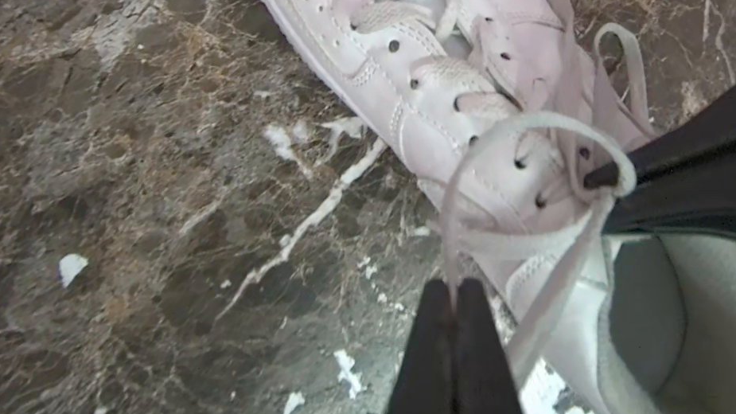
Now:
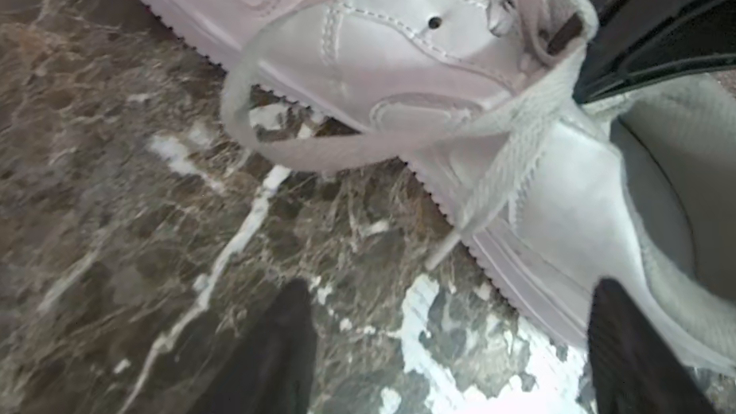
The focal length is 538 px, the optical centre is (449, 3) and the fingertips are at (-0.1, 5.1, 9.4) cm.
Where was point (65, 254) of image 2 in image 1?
[200, 198]
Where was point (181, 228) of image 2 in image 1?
[278, 198]
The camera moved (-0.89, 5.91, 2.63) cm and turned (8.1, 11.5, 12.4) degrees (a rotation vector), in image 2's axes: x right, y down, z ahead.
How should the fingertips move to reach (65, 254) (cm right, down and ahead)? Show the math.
Same point in image 1: (200, 198)
Lens distortion: small
With the camera's turn undone = (200, 198) rotated by (-8.1, -11.5, -12.4) degrees = (97, 394)
Disparity in y = 394 - 254 = 140 px
Pixels from centre = 394 - 3 = 391 px
Depth = (focal length · move down - pixels from centre · move ahead) / disparity = (538 · 5.91 - 391 · 2.63) / 140 = (3179.58 - 1028.33) / 140 = 2151.25 / 140 = 15.4 cm
Right of the camera ≈ -11.0 cm
Down from the camera ≈ 6.7 cm
Offset = (right, down, depth) - fingertips = (-11.0, 6.7, 15.4) - (-0.1, 5.1, 9.4) = (-10.9, 1.6, 6.0) cm
Would the fingertips close on that exact spot? no
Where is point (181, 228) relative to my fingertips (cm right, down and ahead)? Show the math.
Same point in image 1: (278, 198)
Lens distortion: small
With the camera's turn undone = (278, 198) rotated by (-8.1, -11.5, -12.4) degrees = (196, 362)
Disparity in y = 362 - 228 = 134 px
Pixels from centre = 362 - 3 = 359 px
Depth = (focal length · move down - pixels from centre · move ahead) / disparity = (538 · 5.91 - 359 · 2.63) / 134 = (3179.58 - 944.17) / 134 = 2235.41 / 134 = 16.7 cm
Right of the camera ≈ -8.3 cm
Down from the camera ≈ 6.5 cm
Offset = (right, down, depth) - fingertips = (-8.3, 6.5, 16.7) - (-0.1, 5.1, 9.4) = (-8.2, 1.4, 7.3) cm
Would the fingertips close on that exact spot? no
